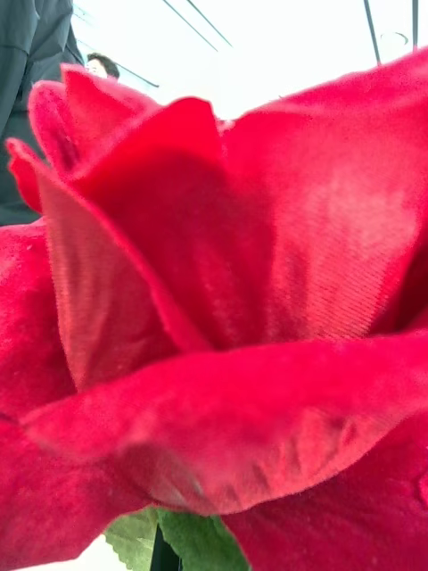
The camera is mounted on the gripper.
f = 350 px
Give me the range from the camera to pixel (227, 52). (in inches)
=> 199.4 in
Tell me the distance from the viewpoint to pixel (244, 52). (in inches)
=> 193.4 in
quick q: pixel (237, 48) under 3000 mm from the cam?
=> no
